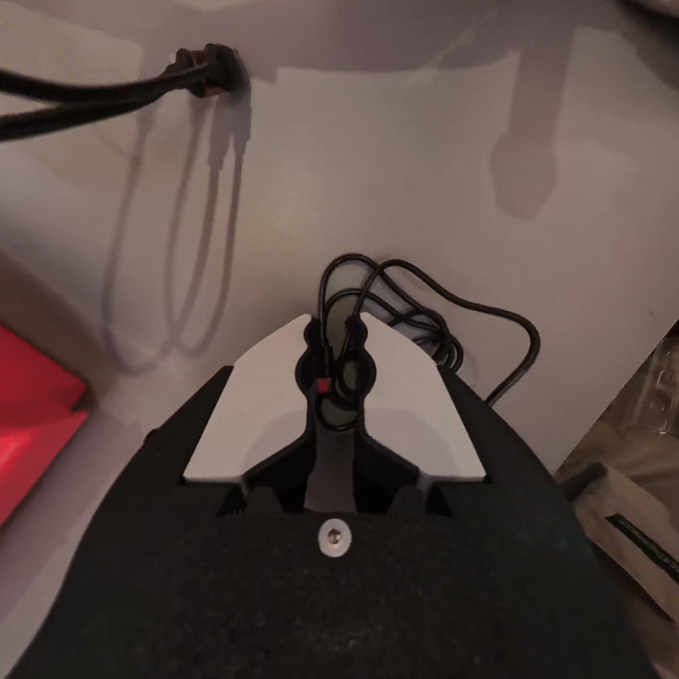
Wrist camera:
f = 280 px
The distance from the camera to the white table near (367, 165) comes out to 14.5 centimetres.
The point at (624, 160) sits 15.5 centimetres from the camera.
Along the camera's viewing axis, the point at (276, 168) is 14.2 centimetres out.
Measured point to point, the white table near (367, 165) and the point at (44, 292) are 16.9 centimetres apart.
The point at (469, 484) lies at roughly 6.1 centimetres from the camera.
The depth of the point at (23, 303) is 13.5 centimetres.
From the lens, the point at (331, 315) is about 14.8 centimetres away.
